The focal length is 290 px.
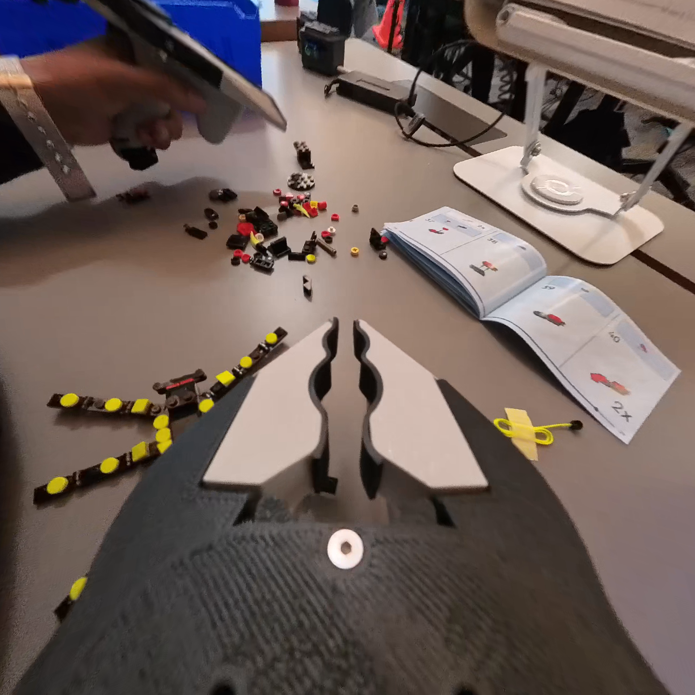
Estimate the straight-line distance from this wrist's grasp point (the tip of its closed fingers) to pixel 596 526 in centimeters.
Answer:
18.8

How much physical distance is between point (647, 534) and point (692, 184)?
10.126 ft

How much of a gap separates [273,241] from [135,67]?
159mm

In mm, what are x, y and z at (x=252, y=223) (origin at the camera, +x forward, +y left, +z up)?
(289, 94, 123)

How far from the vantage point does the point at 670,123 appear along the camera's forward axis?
145.3 centimetres

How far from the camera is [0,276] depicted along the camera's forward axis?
0.759ft

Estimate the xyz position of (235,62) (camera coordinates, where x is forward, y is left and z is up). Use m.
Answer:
(0.393, 0.151, 0.384)

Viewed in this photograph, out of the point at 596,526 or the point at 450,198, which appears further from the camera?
the point at 450,198

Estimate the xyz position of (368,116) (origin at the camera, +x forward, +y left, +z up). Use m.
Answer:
(0.464, -0.034, 0.369)

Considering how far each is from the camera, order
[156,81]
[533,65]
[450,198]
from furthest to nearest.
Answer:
[450,198] > [533,65] > [156,81]

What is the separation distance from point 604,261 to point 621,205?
132mm

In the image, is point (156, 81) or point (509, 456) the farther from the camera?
point (156, 81)

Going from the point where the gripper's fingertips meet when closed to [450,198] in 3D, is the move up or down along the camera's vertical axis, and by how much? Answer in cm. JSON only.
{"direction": "up", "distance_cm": 16.6}

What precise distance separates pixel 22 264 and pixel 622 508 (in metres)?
0.467

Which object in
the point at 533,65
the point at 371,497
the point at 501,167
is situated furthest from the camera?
the point at 501,167

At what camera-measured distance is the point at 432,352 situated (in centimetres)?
22.8

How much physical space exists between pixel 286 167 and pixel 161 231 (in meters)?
0.172

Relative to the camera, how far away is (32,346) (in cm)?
20.1

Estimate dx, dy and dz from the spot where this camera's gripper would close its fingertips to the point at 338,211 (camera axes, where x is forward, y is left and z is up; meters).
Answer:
(0.166, 0.010, 0.135)

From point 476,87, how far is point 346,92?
2.270 m

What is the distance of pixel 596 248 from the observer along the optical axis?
0.314 metres

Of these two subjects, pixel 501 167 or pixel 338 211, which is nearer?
pixel 338 211

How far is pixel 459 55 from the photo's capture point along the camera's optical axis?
5.955 ft

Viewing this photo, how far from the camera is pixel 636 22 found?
0.210 meters

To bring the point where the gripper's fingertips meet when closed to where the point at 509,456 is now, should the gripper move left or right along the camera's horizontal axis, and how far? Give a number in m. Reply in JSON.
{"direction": "right", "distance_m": 0.039}

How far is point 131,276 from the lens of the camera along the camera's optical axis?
24.3 cm

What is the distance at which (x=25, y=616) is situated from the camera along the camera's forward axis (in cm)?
13.1
